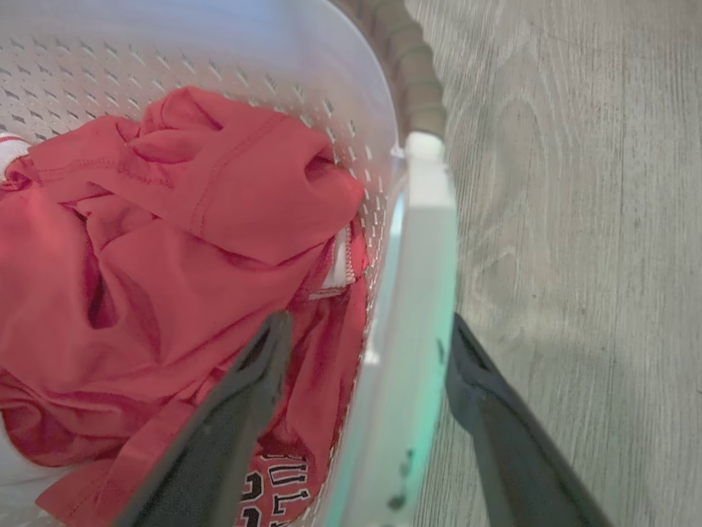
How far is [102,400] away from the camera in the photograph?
176 mm

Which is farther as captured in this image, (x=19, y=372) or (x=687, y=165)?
(x=687, y=165)

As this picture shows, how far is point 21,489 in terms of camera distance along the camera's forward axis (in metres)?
0.16

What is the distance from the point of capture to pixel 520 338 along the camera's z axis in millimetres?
217

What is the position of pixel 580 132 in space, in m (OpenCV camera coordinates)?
(0.155, -0.088, 0.236)

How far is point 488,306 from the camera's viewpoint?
22.3 cm

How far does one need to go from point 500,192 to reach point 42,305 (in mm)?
265

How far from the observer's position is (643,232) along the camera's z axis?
221 millimetres

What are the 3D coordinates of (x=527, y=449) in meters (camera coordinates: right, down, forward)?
(0.033, 0.035, 0.066)

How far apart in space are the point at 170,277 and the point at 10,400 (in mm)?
106

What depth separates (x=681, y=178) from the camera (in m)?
0.22

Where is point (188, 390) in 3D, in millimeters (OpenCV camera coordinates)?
(-78, 61, 173)

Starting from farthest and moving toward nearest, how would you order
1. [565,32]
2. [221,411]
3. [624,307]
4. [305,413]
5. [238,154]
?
[565,32] → [624,307] → [305,413] → [238,154] → [221,411]

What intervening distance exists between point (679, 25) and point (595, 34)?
64mm

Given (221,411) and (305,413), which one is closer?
(221,411)

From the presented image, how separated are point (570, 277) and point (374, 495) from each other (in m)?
0.21

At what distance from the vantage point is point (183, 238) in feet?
0.55

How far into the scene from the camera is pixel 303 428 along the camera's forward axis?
6.52 inches

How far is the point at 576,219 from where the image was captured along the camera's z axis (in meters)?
0.23

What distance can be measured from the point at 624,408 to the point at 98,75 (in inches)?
12.70

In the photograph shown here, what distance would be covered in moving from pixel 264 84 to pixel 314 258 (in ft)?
0.25

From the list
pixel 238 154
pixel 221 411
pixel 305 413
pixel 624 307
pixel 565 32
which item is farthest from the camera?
pixel 565 32

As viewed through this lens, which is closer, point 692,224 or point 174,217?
point 174,217
